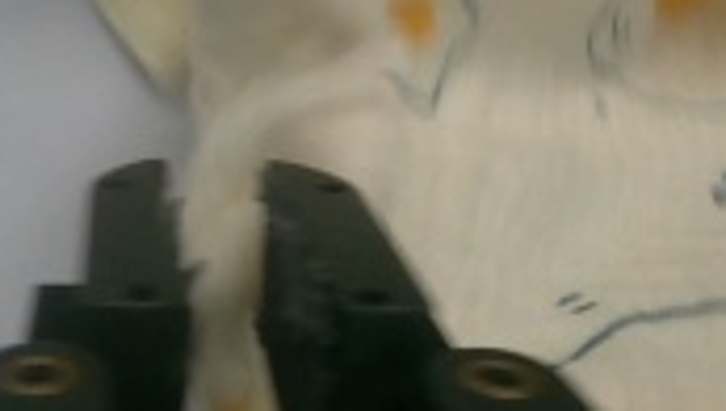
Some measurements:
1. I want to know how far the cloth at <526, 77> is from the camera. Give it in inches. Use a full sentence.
The cloth at <526, 77> lies at roughly 7.7 in from the camera.
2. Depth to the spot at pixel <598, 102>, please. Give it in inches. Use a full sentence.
From the viewpoint of this photo, the spot at pixel <598, 102> is 8.1 in away.
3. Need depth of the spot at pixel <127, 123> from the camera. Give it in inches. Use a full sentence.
The distance between the lens and the spot at pixel <127, 123> is 7.2 in.
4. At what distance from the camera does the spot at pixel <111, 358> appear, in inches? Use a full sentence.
The estimated depth of the spot at pixel <111, 358> from the camera is 3.2 in.
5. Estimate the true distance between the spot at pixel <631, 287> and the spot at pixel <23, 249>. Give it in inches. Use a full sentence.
The distance separating the spot at pixel <631, 287> and the spot at pixel <23, 249> is roughly 4.6 in.
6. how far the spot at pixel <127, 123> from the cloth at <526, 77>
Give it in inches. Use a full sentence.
Going straight from the spot at pixel <127, 123> to the cloth at <526, 77> covers 3.2 in.
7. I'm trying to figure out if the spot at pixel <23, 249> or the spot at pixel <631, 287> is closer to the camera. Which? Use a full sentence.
Between the spot at pixel <23, 249> and the spot at pixel <631, 287>, the one closer to the camera is the spot at pixel <23, 249>.
